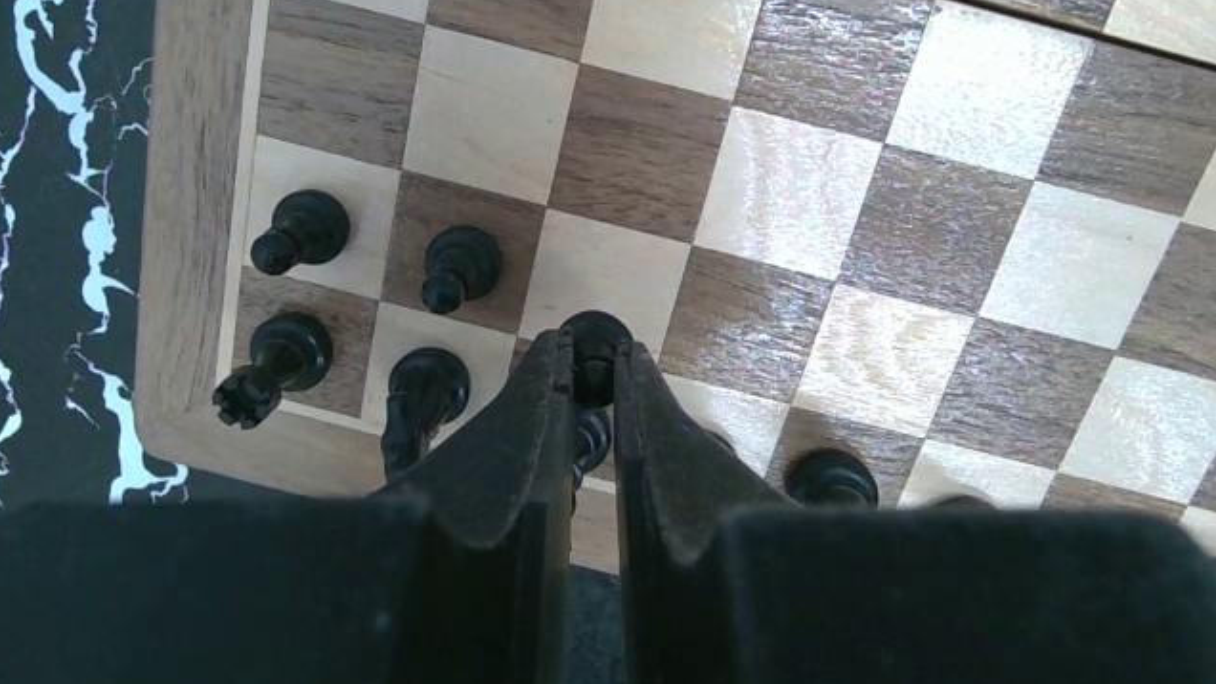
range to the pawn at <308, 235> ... 16.4cm
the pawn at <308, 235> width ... 1.5cm
